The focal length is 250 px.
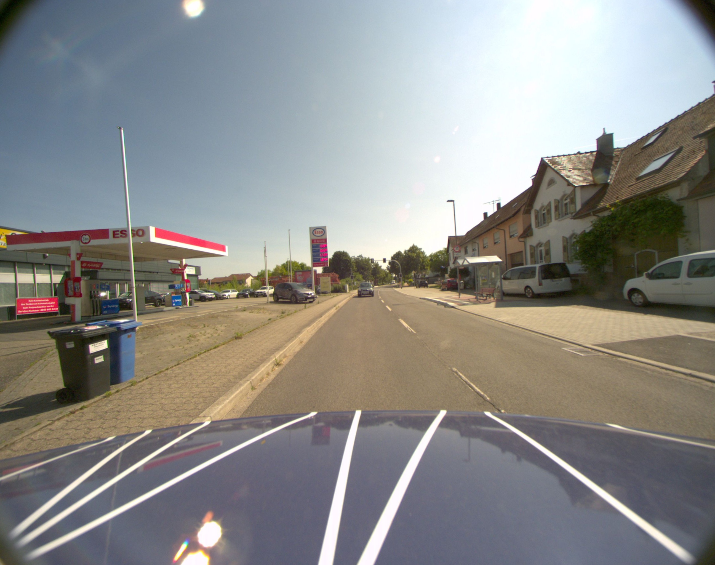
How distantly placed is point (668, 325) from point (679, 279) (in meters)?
2.20

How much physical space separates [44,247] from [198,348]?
14769 millimetres

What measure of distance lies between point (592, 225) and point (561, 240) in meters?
4.32

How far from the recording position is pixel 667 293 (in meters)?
8.05

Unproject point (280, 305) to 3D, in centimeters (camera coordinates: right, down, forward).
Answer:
(-564, 145, 1806)

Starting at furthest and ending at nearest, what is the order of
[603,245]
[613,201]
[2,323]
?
[2,323], [603,245], [613,201]

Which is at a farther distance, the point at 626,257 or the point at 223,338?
the point at 626,257

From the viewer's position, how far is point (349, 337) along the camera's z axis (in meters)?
7.84

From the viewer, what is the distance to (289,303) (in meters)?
19.6

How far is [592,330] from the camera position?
6.76 metres

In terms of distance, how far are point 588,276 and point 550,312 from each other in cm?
739

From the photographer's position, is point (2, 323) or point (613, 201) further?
point (2, 323)

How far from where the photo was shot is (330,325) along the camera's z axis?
10085mm

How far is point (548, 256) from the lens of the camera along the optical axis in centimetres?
1848

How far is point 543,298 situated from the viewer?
567 inches

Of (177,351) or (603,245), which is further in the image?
(603,245)

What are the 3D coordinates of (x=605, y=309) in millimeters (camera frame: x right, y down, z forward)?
(9394, 920, 9559)

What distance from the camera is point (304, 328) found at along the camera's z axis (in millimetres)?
8839

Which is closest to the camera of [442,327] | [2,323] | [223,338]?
[223,338]

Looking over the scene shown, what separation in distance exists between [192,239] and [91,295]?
18.8 ft

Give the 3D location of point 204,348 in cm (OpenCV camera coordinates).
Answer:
(-387, 159, 629)

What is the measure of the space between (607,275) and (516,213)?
34.3 feet

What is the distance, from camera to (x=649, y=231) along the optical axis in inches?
410
